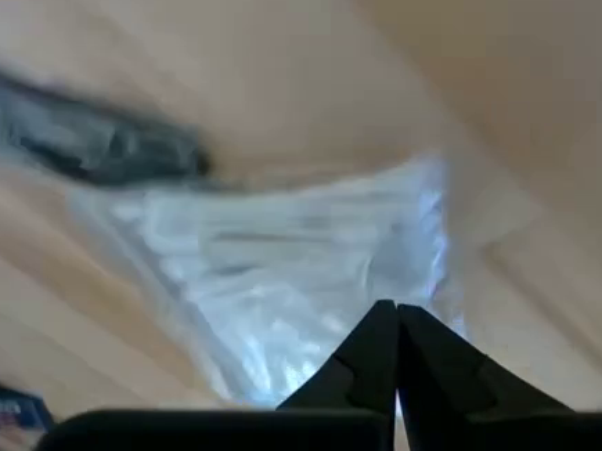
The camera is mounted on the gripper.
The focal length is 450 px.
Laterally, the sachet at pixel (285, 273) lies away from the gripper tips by 3.1 centimetres to the left.
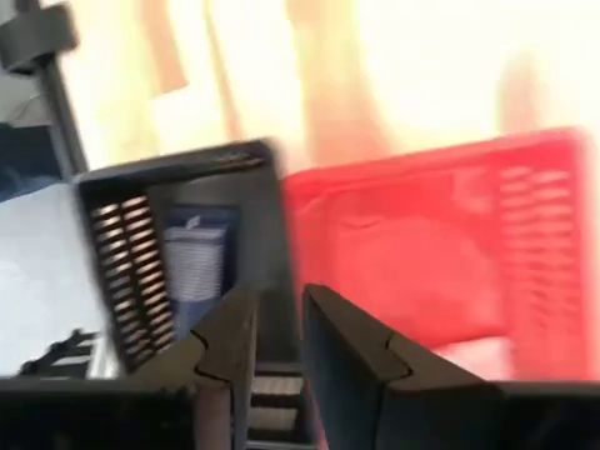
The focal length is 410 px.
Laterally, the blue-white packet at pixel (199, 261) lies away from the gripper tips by 3.5 centimetres to the left.
